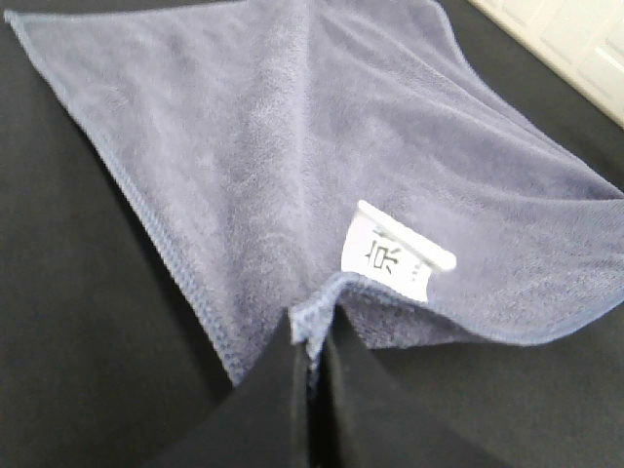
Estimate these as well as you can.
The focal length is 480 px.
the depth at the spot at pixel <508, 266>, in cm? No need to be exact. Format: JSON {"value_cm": 26}
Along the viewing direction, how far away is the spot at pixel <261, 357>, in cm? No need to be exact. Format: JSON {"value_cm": 9}
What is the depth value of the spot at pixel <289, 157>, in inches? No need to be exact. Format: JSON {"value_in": 10}
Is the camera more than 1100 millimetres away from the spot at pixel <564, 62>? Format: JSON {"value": false}
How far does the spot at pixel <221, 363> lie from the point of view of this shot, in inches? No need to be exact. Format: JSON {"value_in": 8}
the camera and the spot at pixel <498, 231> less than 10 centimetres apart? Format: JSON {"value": false}
